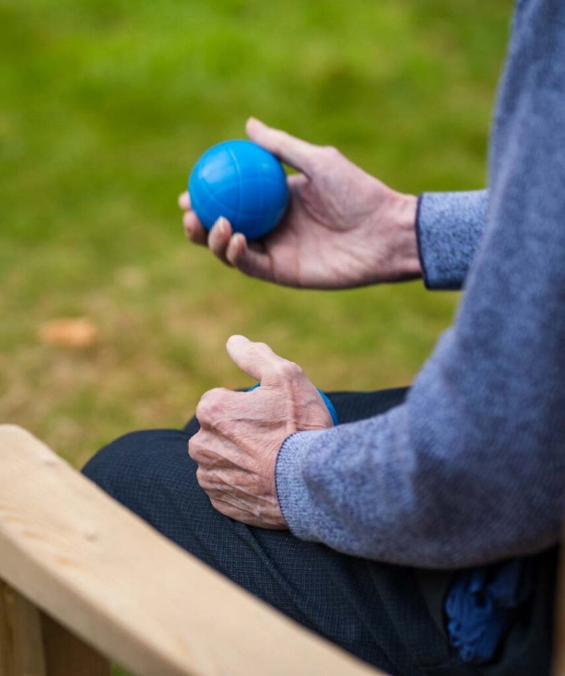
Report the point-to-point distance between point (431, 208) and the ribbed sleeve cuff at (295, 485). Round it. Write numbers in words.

Thirty-five centimetres.

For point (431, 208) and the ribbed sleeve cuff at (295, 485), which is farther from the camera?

Point (431, 208).

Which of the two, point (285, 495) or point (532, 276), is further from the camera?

Point (285, 495).

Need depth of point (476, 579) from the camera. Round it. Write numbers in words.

Ninety-one centimetres.

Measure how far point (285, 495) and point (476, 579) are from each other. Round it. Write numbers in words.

Fifteen centimetres.

